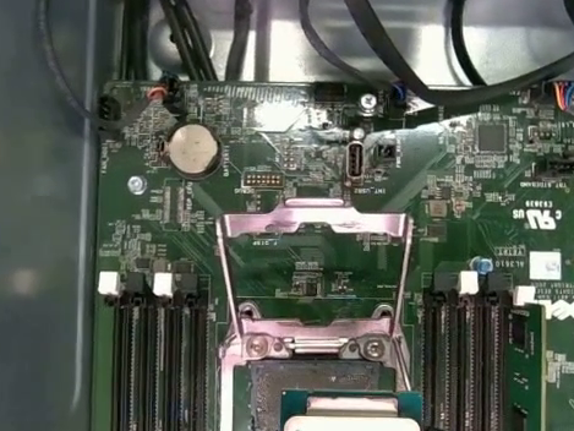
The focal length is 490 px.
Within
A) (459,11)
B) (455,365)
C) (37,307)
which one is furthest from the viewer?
(459,11)

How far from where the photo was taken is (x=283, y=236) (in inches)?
7.88

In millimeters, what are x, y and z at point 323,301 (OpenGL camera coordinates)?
(15, -35, -196)

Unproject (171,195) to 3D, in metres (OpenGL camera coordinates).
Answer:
(-0.047, 0.008, -0.205)

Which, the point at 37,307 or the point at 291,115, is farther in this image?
the point at 291,115

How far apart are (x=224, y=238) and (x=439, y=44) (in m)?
0.137

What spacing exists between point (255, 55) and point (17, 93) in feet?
0.333

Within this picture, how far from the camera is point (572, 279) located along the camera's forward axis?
0.190 m

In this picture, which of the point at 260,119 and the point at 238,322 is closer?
the point at 238,322

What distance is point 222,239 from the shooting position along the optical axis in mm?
152

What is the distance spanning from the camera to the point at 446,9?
21.9 cm

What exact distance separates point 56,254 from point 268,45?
125mm

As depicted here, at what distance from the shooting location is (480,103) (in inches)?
7.92

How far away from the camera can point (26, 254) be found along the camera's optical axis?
0.527 feet

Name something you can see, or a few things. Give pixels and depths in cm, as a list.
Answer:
- motherboard (337, 135): 20.3 cm

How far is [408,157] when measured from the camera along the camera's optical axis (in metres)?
0.201

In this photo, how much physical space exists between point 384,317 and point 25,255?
125 mm

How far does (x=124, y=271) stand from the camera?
20.2 cm
